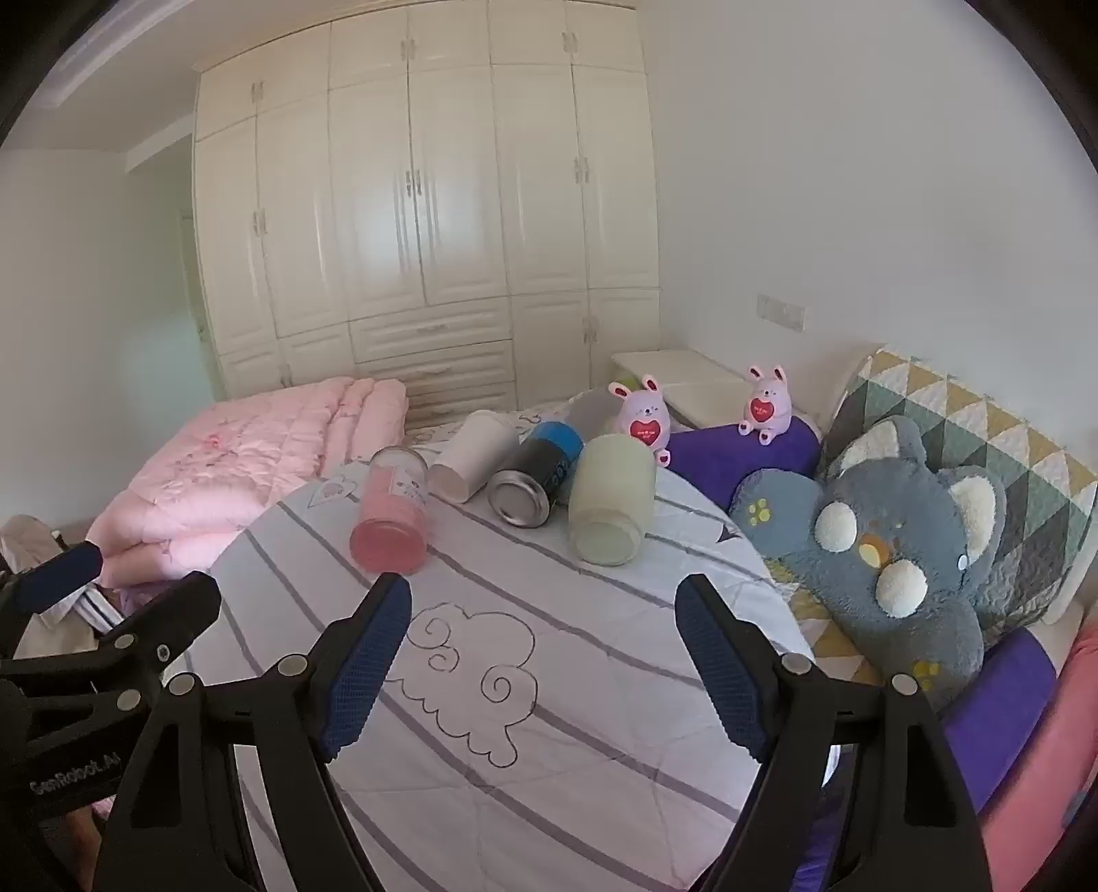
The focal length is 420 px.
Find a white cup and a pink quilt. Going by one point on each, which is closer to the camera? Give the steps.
White cup: pixel (486, 438), depth ≈ 45.1 cm
Pink quilt: pixel (246, 453), depth ≈ 97.2 cm
Comparison: 45.1 < 97.2
Answer: white cup
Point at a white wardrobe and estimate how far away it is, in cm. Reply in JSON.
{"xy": [425, 190], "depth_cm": 159.0}
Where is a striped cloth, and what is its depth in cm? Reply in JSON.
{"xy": [543, 742], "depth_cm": 21.1}
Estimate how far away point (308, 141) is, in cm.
131.4
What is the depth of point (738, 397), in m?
1.306
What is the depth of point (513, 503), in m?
0.387
